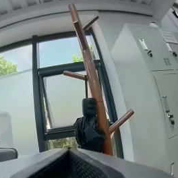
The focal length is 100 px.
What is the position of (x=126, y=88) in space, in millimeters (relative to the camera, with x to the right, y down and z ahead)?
(352, -6, 951)

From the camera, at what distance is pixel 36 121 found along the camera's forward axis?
1026 millimetres

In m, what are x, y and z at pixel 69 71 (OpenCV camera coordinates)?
(-0.252, -0.241, 1.331)

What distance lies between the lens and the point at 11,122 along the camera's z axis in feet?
2.347

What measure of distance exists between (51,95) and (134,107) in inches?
39.49

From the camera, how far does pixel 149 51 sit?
2.241 feet

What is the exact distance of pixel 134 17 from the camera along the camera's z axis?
4.990 feet

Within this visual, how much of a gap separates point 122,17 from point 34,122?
1979mm

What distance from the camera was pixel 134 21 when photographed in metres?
1.474

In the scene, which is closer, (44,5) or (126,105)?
(126,105)

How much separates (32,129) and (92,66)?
1145 mm

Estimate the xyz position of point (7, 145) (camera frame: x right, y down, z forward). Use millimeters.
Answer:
(-637, 450, 579)

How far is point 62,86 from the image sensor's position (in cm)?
133.9

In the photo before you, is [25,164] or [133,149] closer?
[25,164]

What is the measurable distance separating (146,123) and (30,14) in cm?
185.3

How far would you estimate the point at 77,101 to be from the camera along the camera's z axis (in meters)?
1.373

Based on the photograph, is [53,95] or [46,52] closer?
[53,95]

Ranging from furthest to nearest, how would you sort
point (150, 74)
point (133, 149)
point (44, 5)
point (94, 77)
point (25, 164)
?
1. point (44, 5)
2. point (133, 149)
3. point (150, 74)
4. point (94, 77)
5. point (25, 164)

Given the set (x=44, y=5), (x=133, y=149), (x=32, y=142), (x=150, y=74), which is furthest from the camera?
(x=44, y=5)

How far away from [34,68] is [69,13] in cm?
95.4

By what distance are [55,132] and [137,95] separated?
922 millimetres

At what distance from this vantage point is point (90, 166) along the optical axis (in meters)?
0.068

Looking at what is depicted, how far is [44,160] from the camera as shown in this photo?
0.068m
